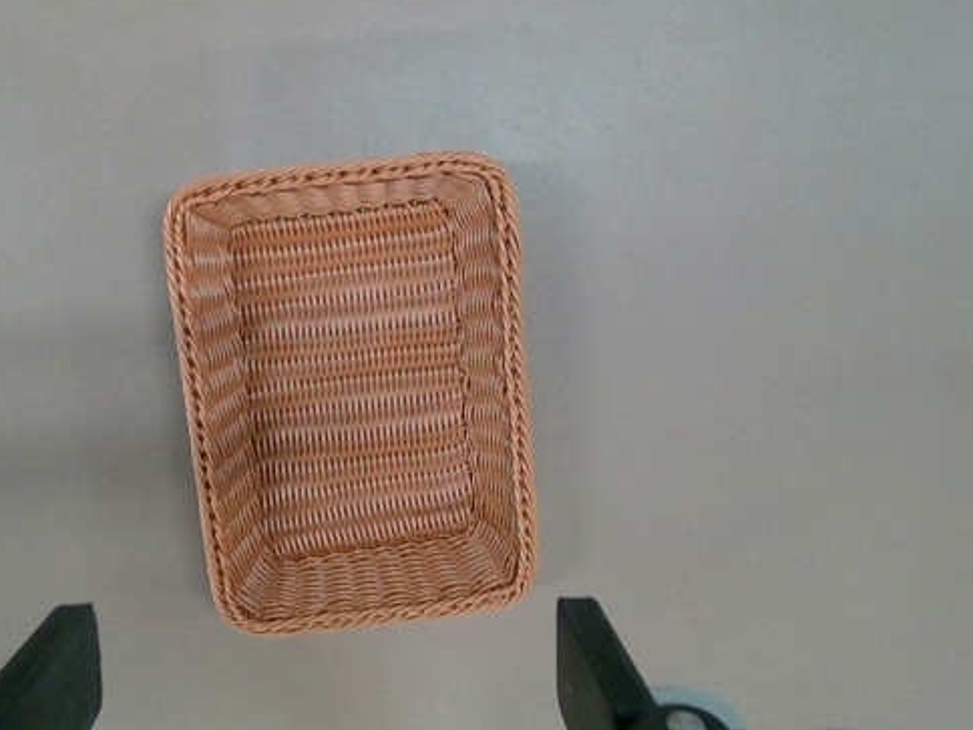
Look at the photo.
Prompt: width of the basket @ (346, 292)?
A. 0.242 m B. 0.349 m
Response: A

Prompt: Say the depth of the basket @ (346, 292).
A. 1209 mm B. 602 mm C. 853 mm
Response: B

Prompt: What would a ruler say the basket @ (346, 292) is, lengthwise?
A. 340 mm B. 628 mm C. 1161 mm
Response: A

